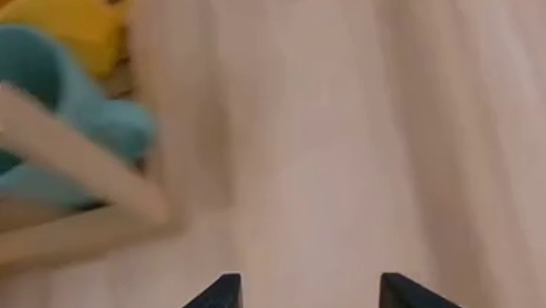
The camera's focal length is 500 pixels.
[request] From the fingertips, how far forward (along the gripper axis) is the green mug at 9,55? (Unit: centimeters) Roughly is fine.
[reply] 19
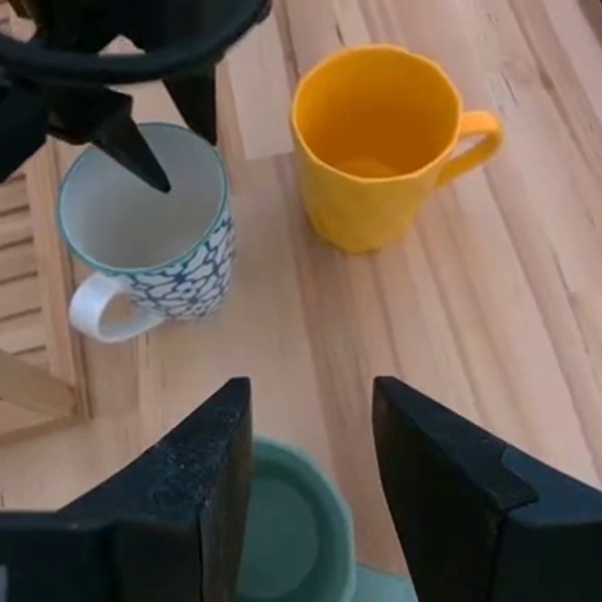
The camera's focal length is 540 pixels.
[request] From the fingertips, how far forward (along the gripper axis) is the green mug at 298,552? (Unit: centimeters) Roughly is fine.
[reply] 13
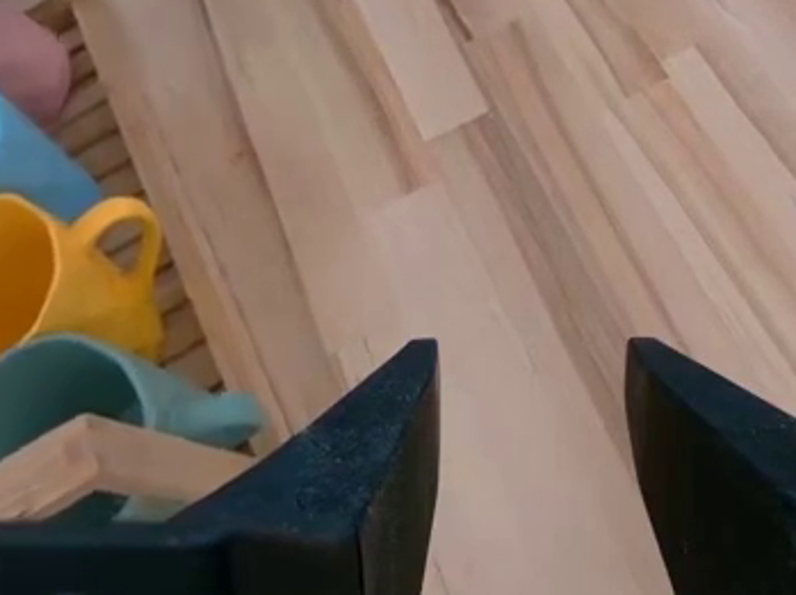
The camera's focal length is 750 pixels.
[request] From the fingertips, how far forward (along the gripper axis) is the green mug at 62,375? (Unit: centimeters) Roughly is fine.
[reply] 17
